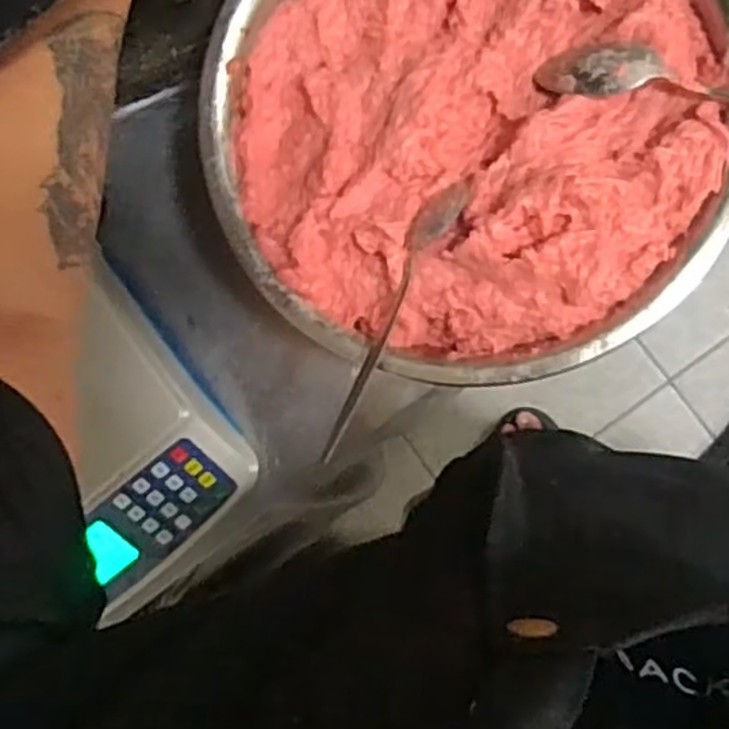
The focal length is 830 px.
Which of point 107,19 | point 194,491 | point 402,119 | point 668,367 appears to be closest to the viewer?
point 107,19

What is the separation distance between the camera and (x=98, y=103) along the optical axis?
0.389 meters

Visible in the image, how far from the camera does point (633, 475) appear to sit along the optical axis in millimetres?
357

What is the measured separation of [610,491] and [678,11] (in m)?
0.255

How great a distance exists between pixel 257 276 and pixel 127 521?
20.1 cm

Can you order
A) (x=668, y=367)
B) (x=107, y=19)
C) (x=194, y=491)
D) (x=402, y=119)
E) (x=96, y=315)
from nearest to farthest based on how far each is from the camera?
(x=107, y=19) → (x=402, y=119) → (x=96, y=315) → (x=194, y=491) → (x=668, y=367)

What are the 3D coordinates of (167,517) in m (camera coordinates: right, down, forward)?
(-0.127, 0.097, 0.551)

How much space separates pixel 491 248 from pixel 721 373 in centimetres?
100.9

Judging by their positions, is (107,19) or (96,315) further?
(96,315)

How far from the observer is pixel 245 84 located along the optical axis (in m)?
0.469

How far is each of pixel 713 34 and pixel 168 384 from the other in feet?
1.226

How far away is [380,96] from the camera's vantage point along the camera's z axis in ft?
1.497

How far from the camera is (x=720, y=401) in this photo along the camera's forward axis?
4.193 feet

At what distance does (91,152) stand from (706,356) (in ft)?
3.661

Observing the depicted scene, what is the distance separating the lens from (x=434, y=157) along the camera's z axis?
17.56 inches

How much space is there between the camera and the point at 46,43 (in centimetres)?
36.8

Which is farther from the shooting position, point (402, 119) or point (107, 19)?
point (402, 119)

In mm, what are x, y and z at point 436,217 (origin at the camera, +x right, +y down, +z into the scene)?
(37, -77, 424)

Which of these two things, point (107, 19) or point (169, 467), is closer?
point (107, 19)

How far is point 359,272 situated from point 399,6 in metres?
0.161

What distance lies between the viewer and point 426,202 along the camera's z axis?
43.9 cm

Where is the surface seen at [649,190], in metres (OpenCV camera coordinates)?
(0.145, -0.090, 0.413)

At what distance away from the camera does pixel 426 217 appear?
0.428m
